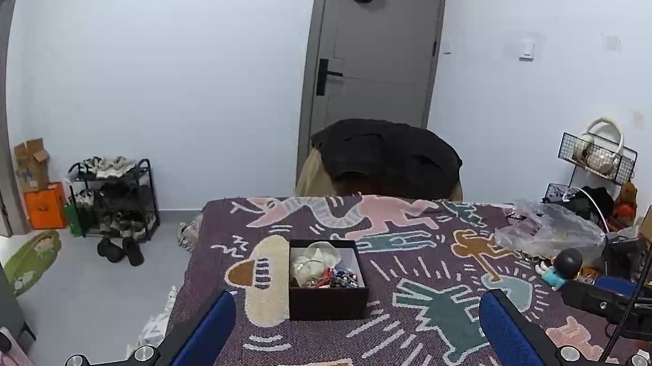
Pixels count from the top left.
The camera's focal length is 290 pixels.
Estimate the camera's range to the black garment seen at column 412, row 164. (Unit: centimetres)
It's 89.0 centimetres away.

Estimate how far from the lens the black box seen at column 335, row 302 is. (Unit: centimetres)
Roughly 36.0 centimetres from the viewpoint.

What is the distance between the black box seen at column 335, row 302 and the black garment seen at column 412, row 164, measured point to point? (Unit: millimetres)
About 622 millimetres.

